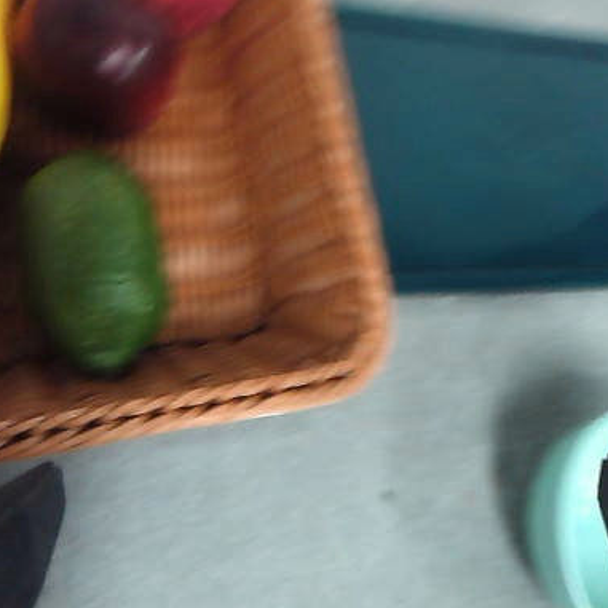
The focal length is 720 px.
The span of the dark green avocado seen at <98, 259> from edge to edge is 49 mm.
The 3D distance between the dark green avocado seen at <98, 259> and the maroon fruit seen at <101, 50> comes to 77 mm.
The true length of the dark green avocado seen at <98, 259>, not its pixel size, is 86 mm.
